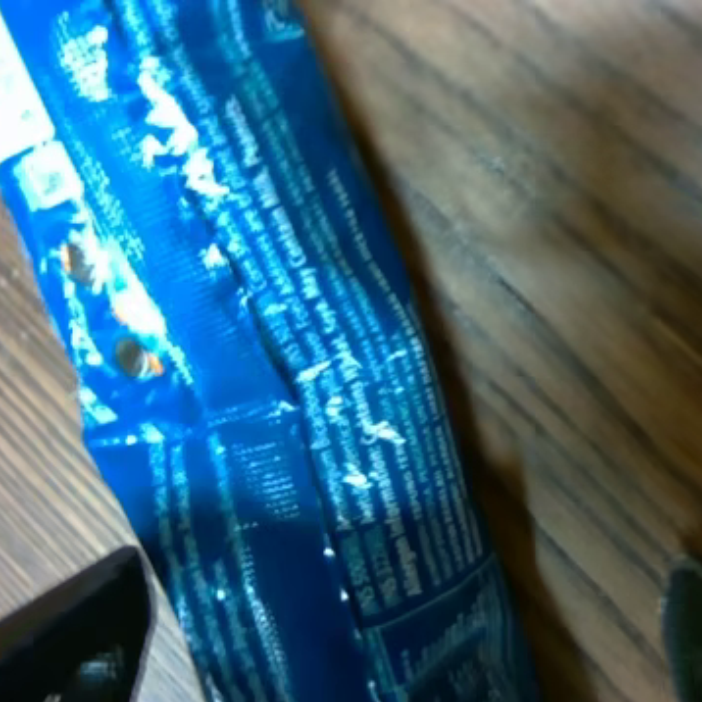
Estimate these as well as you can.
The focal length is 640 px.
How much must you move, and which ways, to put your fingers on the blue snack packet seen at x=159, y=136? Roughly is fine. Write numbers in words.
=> Three centimetres left, then six centimetres up, then one centimetre forward
